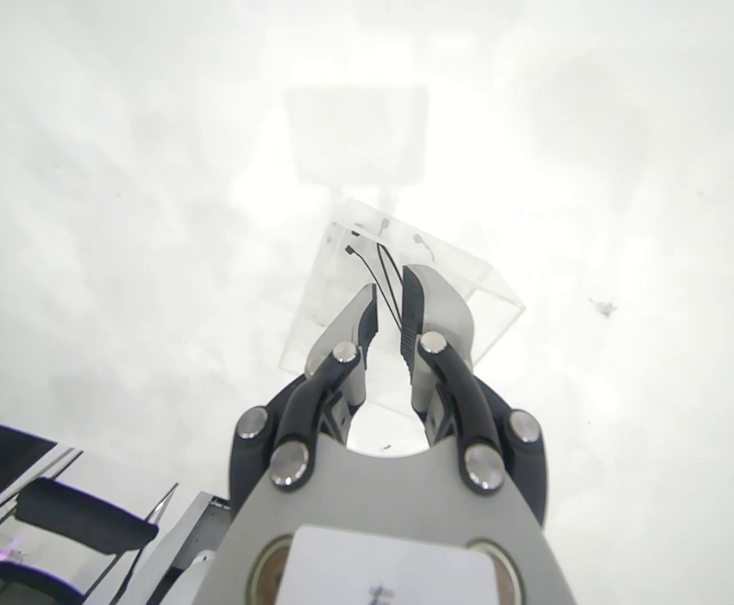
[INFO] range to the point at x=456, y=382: 74 mm
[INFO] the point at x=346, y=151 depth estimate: 127 mm
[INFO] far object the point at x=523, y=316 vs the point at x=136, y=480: The point at x=136, y=480
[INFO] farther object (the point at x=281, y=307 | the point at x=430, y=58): The point at x=281, y=307
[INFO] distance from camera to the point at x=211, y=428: 238 mm
